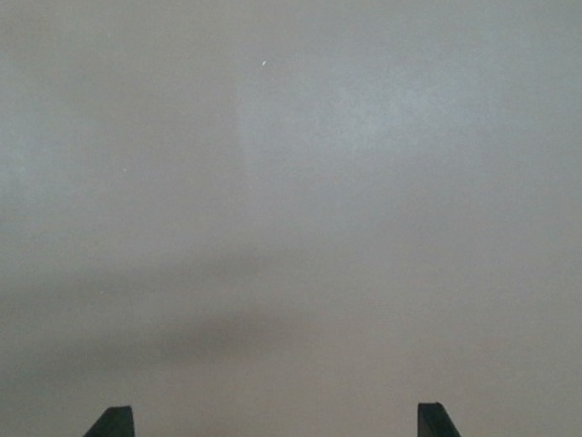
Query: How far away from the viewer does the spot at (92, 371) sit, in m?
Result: 0.660 metres
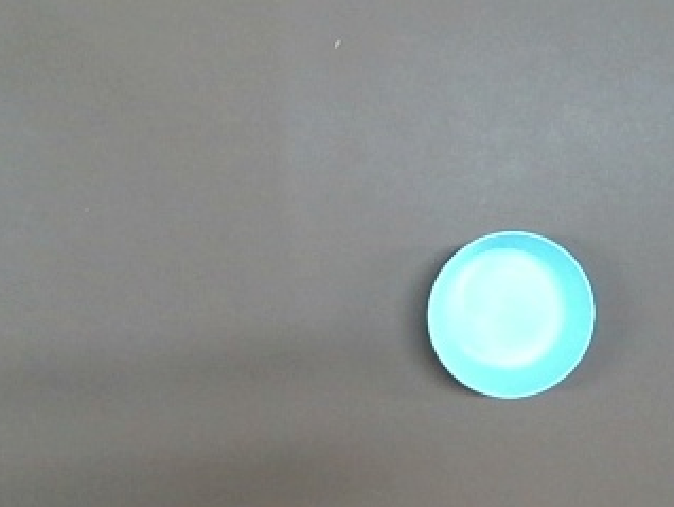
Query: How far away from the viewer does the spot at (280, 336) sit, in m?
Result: 0.644 metres
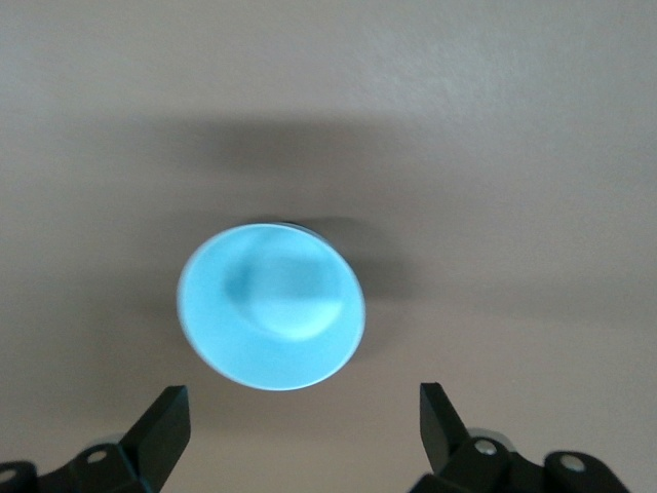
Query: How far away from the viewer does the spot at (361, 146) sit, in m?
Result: 0.269 metres
